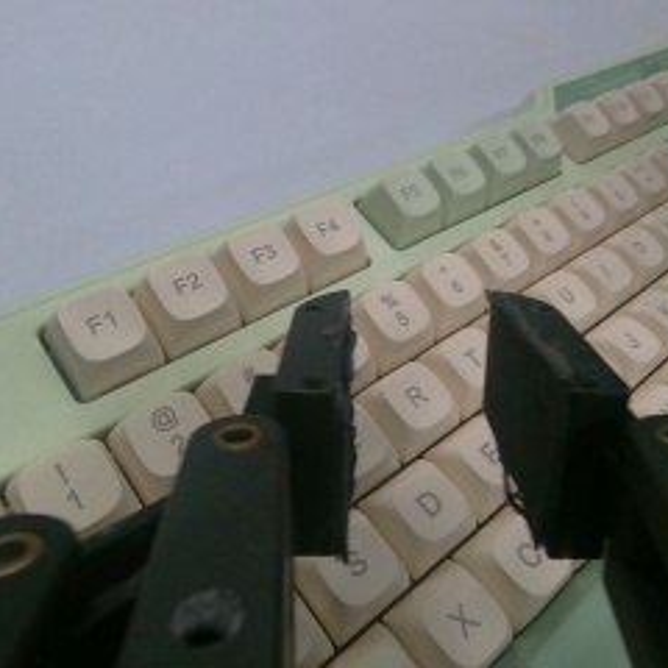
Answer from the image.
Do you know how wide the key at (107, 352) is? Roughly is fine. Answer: 2 centimeters or so.
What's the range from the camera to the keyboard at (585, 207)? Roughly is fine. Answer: Approximately 18 centimeters.
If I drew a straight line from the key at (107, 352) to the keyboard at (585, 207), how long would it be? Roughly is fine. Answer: Just about 14 centimeters.
